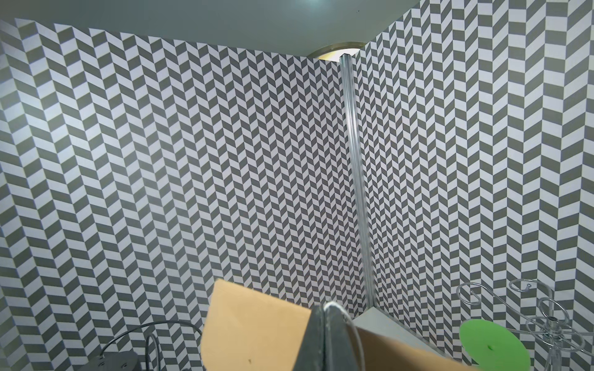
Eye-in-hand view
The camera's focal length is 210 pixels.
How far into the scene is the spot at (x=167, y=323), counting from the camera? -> about 555 millimeters
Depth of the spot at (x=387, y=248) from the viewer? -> about 786 millimeters
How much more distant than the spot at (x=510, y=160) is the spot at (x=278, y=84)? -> about 240 millimeters
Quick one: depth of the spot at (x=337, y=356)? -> about 62 millimeters
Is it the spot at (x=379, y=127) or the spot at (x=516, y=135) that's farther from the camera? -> the spot at (x=379, y=127)
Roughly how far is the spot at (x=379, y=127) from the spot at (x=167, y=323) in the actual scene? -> about 848 millimeters
